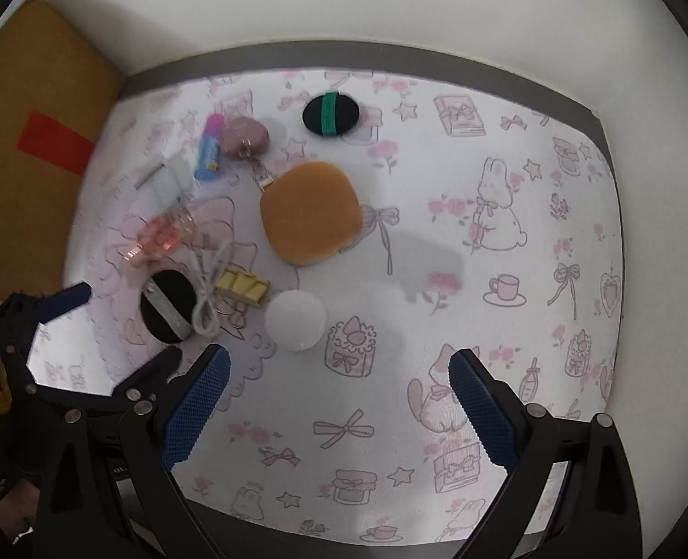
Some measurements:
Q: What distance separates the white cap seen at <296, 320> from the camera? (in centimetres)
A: About 16.1 centimetres.
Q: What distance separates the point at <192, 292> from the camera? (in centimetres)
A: About 16.9 centimetres.
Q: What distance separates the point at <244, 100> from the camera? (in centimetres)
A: About 17.9 centimetres.
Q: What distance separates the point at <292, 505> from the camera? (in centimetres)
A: About 16.0 centimetres.
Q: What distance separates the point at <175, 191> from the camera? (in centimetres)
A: About 17.9 centimetres.
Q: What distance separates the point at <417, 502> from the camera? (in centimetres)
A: About 15.6 centimetres.
